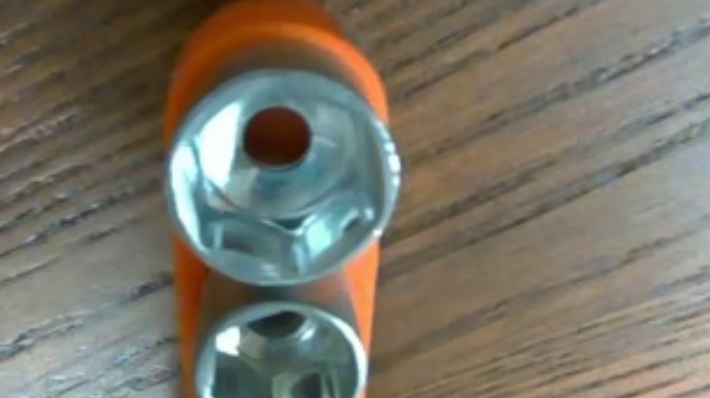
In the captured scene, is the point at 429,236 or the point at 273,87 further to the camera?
the point at 429,236

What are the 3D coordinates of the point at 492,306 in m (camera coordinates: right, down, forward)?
(0.014, 0.011, 0.081)

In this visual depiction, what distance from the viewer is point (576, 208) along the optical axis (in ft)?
0.254

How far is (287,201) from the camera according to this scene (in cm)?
5.7

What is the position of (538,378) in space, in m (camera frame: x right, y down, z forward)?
(0.020, 0.020, 0.086)

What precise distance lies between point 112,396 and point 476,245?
4.3cm

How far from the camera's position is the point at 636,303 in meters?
0.083

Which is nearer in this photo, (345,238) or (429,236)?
(345,238)

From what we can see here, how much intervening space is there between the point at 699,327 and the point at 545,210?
24 millimetres

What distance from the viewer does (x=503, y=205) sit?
0.076 metres

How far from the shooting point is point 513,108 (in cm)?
7.2

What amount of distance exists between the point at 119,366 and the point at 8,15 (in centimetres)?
3.8

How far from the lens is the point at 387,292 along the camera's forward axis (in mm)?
79

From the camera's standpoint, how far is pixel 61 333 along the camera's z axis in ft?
0.257

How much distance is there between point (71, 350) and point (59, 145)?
0.024 meters

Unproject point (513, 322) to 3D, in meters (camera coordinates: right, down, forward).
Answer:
(0.017, 0.013, 0.083)

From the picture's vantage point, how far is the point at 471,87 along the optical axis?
7.1 centimetres

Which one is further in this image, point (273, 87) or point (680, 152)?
point (680, 152)

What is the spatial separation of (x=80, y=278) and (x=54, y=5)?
0.027 metres

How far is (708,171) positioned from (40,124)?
0.210ft

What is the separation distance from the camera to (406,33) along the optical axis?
0.068 m
